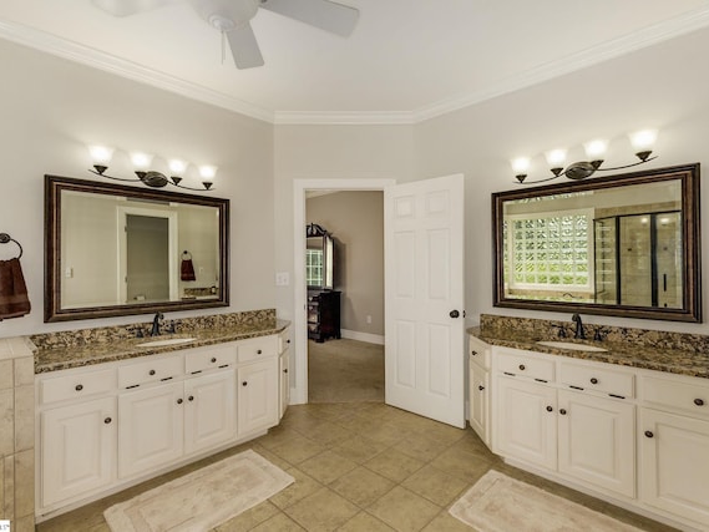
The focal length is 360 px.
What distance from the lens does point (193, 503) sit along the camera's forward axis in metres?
2.24

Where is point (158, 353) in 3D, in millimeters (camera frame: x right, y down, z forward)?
(-1322, 593, 2513)

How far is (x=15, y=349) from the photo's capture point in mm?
2082

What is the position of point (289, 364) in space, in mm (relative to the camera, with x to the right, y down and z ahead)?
(-649, 1003, 3696)

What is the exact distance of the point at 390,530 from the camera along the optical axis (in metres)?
1.96

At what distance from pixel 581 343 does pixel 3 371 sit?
3443mm

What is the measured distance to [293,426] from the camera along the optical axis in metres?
3.23

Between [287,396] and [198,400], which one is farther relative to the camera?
[287,396]

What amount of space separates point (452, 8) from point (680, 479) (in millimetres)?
2966

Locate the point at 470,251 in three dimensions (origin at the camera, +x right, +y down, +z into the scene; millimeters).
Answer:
(1093, -141, 3304)

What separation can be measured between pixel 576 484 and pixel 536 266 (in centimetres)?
154

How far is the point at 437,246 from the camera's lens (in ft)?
10.5

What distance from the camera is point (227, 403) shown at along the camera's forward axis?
112 inches

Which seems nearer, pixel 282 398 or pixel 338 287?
pixel 282 398

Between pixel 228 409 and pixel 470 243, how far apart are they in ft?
8.18

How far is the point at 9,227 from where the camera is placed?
95.2 inches

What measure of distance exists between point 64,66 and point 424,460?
382cm

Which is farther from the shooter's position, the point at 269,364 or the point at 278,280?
the point at 278,280

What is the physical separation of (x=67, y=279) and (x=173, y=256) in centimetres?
72

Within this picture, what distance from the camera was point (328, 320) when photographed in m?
6.49

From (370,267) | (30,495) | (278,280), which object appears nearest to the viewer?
(30,495)

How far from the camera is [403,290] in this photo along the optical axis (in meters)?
3.49

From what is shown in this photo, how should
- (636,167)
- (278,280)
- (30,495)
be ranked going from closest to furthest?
(30,495)
(636,167)
(278,280)
